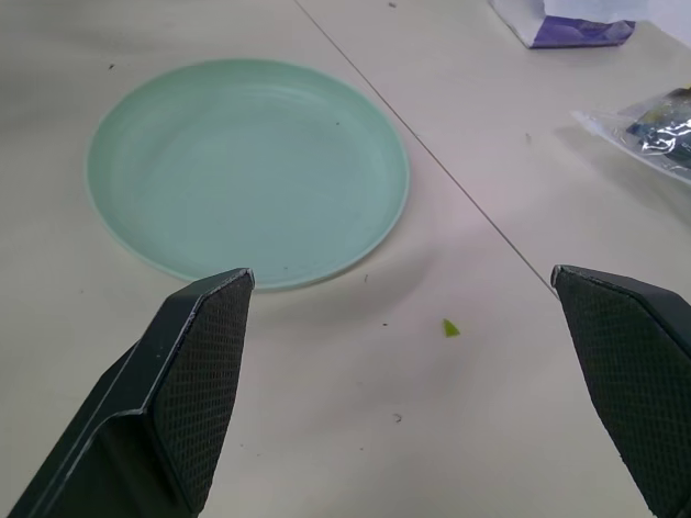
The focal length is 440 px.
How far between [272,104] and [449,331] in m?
0.217

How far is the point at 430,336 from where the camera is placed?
0.831ft

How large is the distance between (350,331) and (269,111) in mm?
191

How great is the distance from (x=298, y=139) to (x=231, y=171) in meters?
0.060

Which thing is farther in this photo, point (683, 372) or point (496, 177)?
point (496, 177)

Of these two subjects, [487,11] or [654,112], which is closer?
[654,112]

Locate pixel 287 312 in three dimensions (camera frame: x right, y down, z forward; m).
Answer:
(-0.032, 0.030, 0.241)

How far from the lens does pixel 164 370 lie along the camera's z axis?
62 millimetres

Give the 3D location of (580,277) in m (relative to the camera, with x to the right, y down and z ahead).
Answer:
(0.050, 0.004, 0.092)

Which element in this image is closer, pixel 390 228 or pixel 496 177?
pixel 390 228

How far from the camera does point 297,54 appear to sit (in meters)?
0.395

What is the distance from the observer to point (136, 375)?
61 millimetres

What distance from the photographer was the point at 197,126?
0.311m

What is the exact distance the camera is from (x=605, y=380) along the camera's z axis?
0.083 m

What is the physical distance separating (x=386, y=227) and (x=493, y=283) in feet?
0.266

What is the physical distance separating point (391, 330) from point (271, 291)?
7.2 cm

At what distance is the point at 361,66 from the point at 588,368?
0.377 metres

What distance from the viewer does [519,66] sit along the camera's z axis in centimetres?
46.4

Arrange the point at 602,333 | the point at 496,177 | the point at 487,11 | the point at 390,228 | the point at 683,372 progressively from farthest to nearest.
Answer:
the point at 487,11, the point at 496,177, the point at 390,228, the point at 602,333, the point at 683,372

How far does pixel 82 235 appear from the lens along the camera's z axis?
0.242 meters

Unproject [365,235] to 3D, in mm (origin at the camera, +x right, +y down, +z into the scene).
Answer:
(13, -15, 277)

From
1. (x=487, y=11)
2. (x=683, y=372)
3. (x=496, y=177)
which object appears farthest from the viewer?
(x=487, y=11)

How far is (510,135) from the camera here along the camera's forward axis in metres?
0.388
